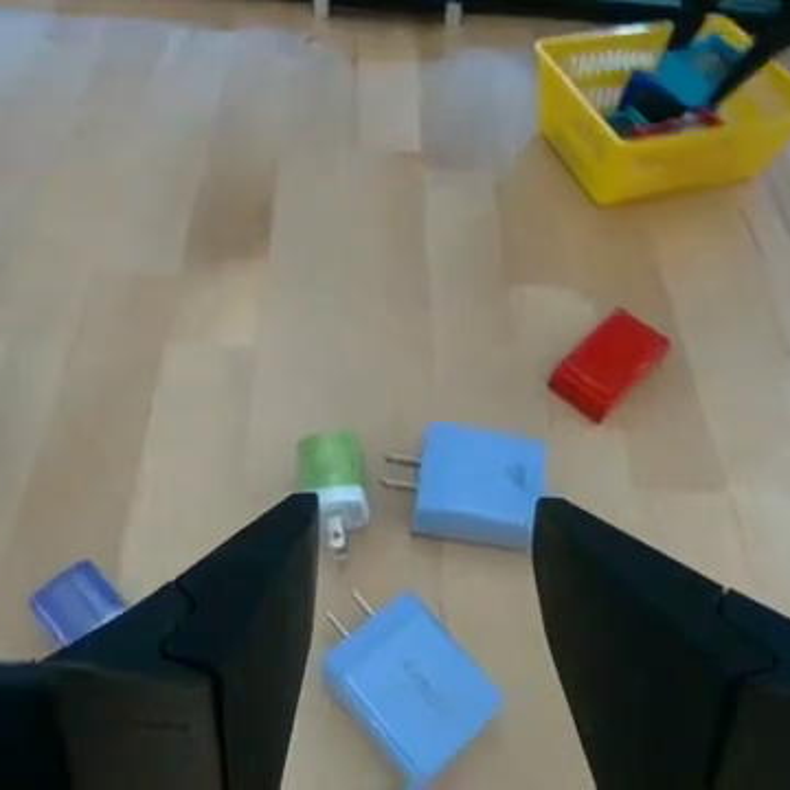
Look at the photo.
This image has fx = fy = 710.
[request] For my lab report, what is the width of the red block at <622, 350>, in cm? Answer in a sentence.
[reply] The breadth of the red block at <622, 350> is about 3.2 cm.
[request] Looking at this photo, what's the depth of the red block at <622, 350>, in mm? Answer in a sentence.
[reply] The red block at <622, 350> has a depth from the camera of 367 mm.
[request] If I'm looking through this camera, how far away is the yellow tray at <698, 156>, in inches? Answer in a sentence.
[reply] The camera sees the yellow tray at <698, 156> at a depth of 17.0 in.
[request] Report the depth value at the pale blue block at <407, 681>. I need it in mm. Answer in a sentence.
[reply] The pale blue block at <407, 681> lies at roughly 258 mm from the camera.
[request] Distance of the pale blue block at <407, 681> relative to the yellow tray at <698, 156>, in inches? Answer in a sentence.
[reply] A straight line from the yellow tray at <698, 156> to the pale blue block at <407, 681> would be 14.2 in long.
